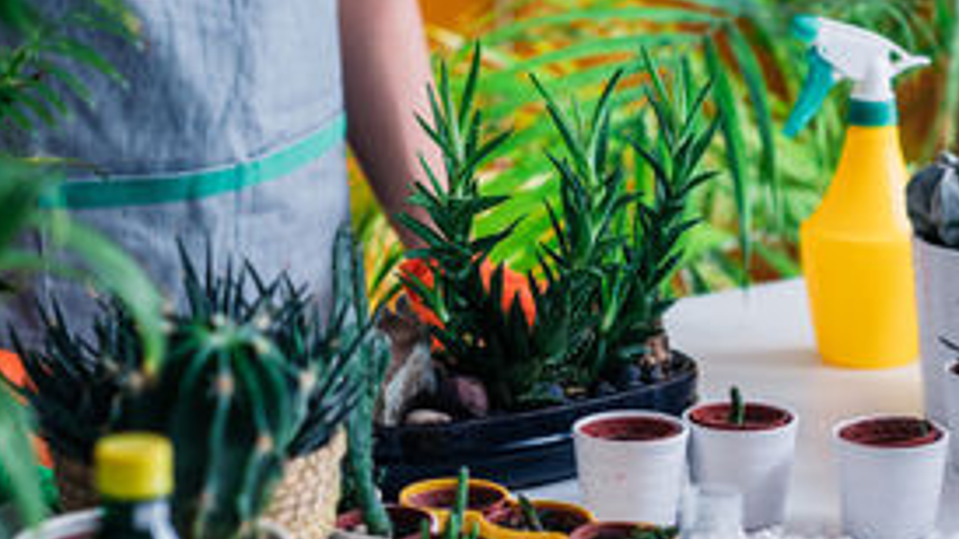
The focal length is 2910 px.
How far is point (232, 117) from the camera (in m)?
2.378
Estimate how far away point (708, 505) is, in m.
1.684
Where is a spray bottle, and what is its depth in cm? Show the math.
Pixel: (859, 204)
Endpoints: (848, 26), (866, 365)
Apparent size = sqrt((866 - 848)**2 + (365 - 26)**2) = 339 px
Actual size ~ 28.1 cm
Depth = focal length * actual size / apparent size = 2910 * 28.1 / 339 = 241.2 cm
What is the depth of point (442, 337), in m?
2.075
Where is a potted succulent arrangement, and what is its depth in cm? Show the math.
Pixel: (561, 302)
Endpoints: (442, 474), (659, 68)
Apparent size = sqrt((659 - 442)**2 + (474 - 68)**2) = 460 px
Actual size ~ 32.8 cm
Depth = focal length * actual size / apparent size = 2910 * 32.8 / 460 = 207.5 cm
